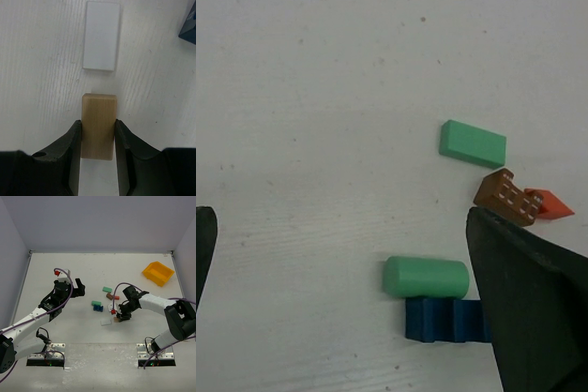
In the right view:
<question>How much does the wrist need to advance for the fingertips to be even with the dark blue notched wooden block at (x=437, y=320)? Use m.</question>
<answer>0.036 m along the approach axis.</answer>
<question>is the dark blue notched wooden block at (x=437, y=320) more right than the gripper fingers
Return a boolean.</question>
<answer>true</answer>
